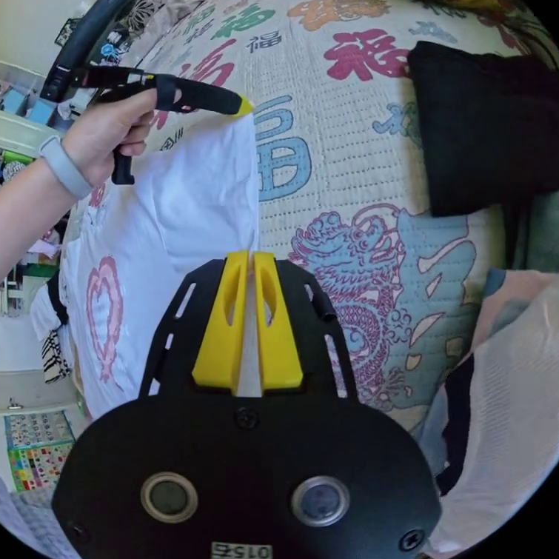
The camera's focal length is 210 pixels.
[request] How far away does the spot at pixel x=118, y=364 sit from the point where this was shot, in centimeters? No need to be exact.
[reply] 26 centimeters.
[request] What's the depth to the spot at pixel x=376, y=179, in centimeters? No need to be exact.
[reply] 13 centimeters.
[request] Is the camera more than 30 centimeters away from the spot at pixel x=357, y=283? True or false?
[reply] False.
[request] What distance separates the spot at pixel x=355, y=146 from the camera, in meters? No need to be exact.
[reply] 0.14 meters.
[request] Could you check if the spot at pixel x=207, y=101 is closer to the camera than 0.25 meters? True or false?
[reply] True.
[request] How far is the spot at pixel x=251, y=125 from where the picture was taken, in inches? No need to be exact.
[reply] 7 inches.
